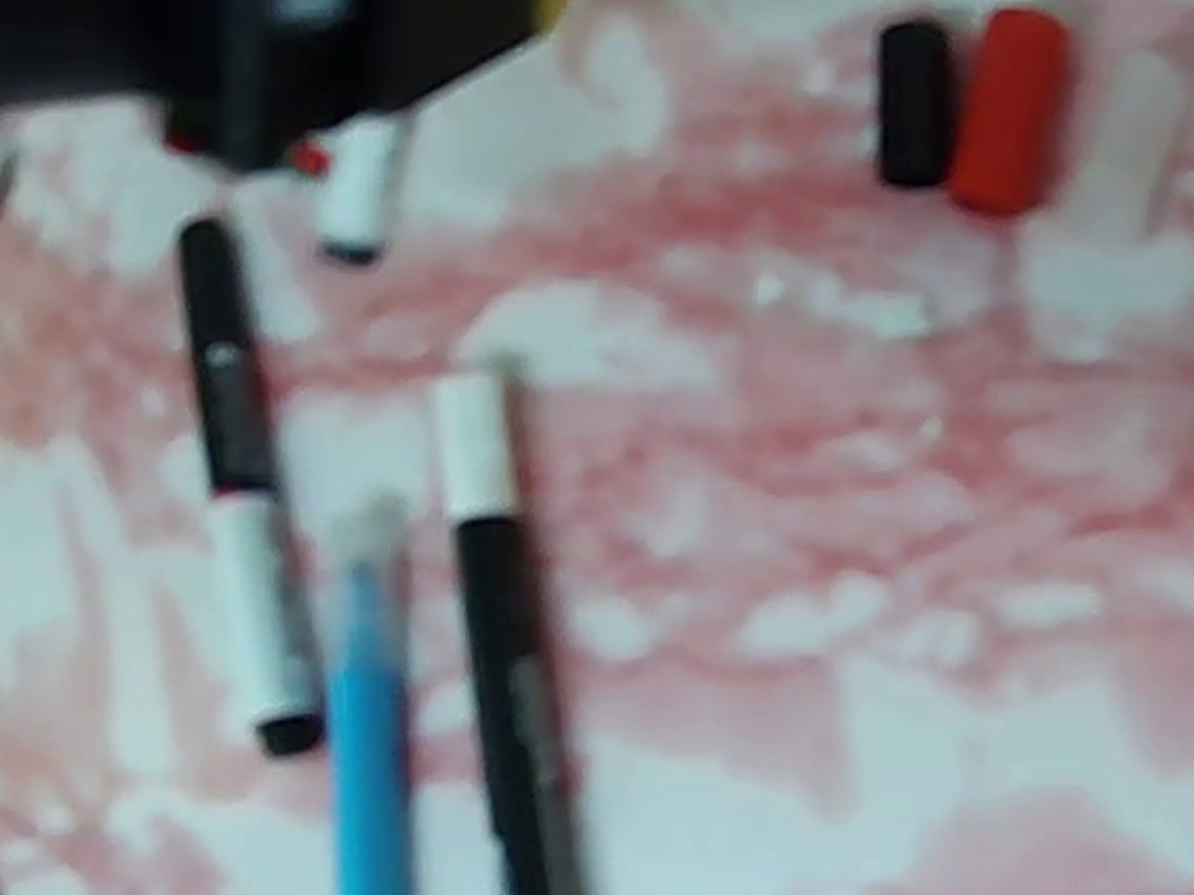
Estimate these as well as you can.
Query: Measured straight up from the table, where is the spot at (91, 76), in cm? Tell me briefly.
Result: The spot at (91, 76) is 13 centimetres above the table.
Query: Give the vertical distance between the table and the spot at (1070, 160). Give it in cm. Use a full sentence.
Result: Relative to the table, the height of the spot at (1070, 160) is 0 centimetres.
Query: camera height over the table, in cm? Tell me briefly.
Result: The lens's height over the table is 24 centimetres.
